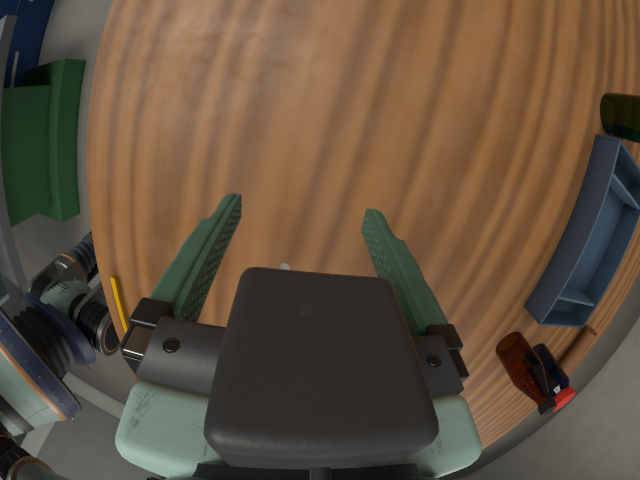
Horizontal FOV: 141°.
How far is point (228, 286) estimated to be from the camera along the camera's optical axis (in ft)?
1.010

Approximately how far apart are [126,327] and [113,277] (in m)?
0.106

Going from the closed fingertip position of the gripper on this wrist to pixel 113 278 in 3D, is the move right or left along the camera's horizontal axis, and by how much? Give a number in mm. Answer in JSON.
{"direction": "left", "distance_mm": 299}

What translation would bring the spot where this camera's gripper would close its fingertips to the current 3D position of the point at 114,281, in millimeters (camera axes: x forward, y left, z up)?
(135, 299, -80)

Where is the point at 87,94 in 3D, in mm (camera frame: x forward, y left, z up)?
(912, 1363, 853)

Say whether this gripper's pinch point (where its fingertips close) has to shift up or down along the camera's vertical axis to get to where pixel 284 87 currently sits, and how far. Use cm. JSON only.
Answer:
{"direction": "up", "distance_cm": 12.5}

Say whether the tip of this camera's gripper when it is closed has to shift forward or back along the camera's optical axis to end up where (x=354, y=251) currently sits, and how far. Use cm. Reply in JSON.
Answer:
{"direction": "forward", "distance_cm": 11.7}

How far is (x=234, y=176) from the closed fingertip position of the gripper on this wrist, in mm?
123

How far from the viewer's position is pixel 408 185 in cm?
25.2

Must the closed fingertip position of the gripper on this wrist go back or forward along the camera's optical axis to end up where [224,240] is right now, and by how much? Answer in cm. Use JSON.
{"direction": "back", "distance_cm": 4.1}

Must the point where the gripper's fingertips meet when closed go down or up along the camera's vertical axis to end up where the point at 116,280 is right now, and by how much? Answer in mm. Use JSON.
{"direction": "down", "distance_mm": 79}

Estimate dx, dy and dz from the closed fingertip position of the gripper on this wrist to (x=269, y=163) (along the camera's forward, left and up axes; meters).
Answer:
(0.078, 0.039, 0.057)

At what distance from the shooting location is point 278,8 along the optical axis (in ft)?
0.582

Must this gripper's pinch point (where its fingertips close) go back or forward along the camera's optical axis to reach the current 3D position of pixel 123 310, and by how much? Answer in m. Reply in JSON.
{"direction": "forward", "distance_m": 0.165}

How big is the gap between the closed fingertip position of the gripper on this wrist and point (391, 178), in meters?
0.125

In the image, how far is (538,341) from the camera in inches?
14.42

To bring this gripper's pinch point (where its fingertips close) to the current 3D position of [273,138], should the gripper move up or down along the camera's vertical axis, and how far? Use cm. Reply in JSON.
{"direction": "up", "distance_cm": 8.0}

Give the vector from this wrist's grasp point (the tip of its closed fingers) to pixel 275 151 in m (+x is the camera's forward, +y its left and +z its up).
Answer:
(0.073, 0.032, 0.068)
